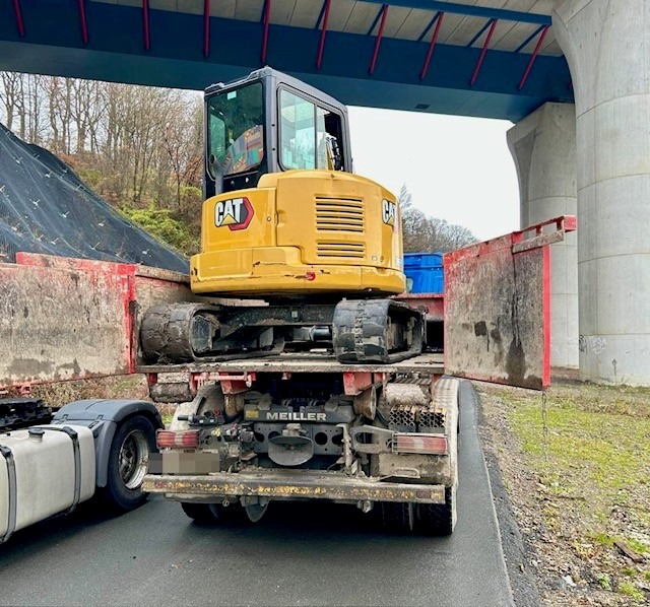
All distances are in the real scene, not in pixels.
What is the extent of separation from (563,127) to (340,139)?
674 inches

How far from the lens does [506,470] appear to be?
23.3 feet

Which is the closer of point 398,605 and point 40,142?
point 398,605

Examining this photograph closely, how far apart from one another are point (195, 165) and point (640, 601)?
26.1 metres

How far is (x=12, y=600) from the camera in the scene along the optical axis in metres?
3.96

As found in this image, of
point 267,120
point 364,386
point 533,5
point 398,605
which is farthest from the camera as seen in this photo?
point 533,5

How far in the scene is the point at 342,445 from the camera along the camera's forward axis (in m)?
4.70

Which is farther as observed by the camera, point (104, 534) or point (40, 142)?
point (40, 142)

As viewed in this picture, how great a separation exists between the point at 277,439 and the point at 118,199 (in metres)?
22.8

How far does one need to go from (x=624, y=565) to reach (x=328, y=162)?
452 centimetres

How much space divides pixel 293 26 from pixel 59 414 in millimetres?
14654

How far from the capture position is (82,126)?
26.2m

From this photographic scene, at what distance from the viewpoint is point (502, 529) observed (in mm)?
5156

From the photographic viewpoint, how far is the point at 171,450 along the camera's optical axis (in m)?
4.83

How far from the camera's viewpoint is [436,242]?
5112cm

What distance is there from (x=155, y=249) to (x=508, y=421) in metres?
9.73

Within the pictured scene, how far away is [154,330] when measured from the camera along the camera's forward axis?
541cm

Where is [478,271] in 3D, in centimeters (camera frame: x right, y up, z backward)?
(133, 28, -514)

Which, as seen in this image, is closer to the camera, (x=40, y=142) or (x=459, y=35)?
(x=459, y=35)

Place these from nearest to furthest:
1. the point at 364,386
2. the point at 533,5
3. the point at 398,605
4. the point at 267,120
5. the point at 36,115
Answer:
the point at 398,605, the point at 364,386, the point at 267,120, the point at 533,5, the point at 36,115

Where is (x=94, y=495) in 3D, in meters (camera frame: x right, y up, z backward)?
(-2.13, -1.78, -5.52)

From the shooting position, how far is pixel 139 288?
5.66 meters

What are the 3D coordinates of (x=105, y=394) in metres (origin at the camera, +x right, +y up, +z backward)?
(-3.88, -1.61, -10.53)
